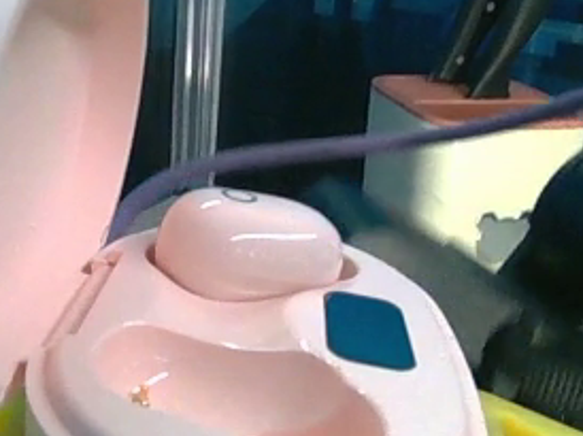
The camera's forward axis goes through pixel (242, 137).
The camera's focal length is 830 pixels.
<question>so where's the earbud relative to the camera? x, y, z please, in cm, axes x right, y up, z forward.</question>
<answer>-0.1, -1.1, 8.3</answer>
